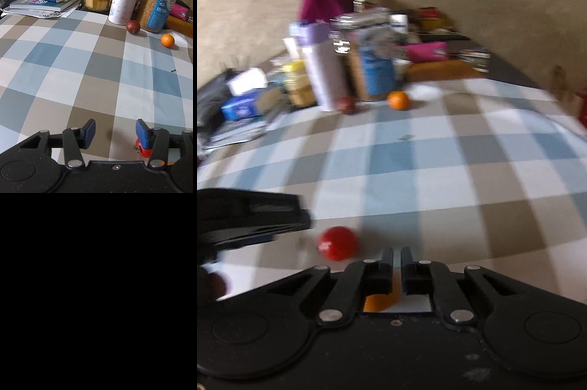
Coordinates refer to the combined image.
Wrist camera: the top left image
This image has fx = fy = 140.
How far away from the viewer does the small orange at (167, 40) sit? 303 millimetres.
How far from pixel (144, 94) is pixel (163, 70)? 89 millimetres.
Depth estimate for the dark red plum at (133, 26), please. 310 millimetres.
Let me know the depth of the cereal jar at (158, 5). 273 millimetres.
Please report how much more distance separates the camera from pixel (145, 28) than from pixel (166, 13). 53 millimetres.
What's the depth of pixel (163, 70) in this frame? 268 millimetres.
